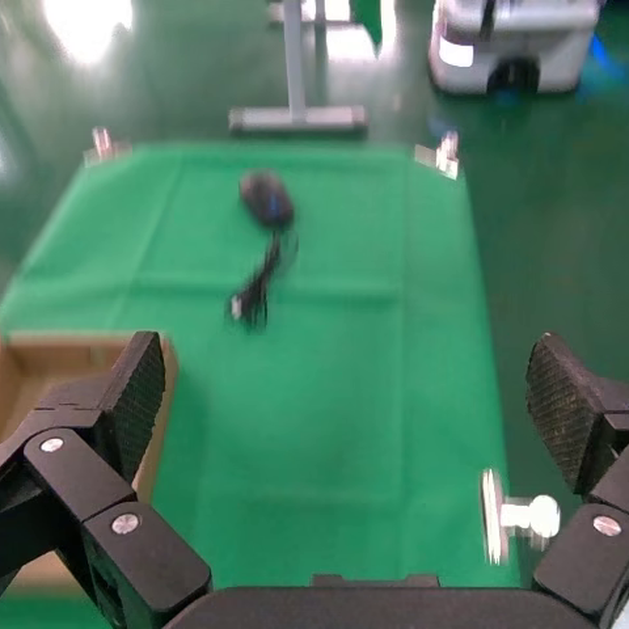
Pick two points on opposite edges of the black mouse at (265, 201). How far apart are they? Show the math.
Actual size ≈ 5.7 cm
Edge pixels: (250, 212), (285, 188)
Size in pixels = √((285 - 250)² + (212 - 188)²) = 42 px
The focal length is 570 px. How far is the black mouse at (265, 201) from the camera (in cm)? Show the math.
Depth = focal length × actual size / size in pixels = 570 × 5.7 / 42 = 77.4 cm
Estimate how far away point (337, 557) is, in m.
0.499
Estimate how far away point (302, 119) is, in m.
2.171
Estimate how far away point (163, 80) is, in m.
2.556
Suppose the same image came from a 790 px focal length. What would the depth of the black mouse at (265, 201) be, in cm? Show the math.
Depth = focal length × actual size / size in pixels = 790 × 5.7 / 42 = 107.2 cm
